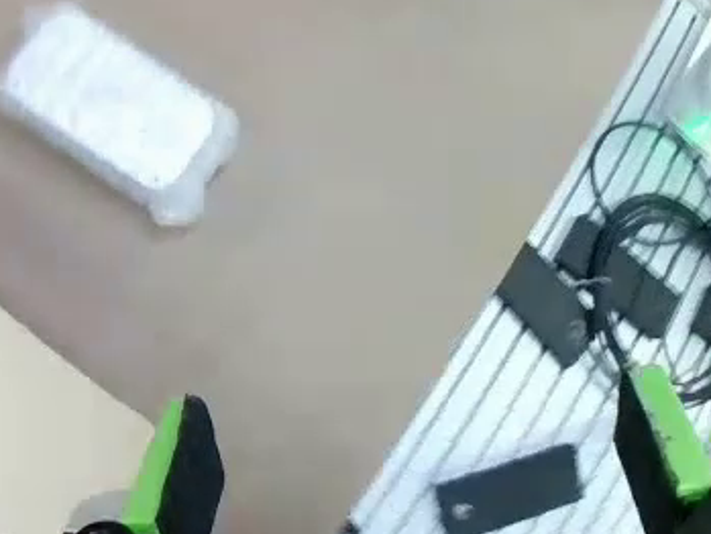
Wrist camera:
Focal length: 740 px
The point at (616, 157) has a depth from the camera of 0.78 m.
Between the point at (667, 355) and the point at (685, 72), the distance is 0.35 m.
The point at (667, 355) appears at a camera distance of 0.76 m.
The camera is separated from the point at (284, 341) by 0.51 m.
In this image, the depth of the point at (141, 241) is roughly 0.50 m.
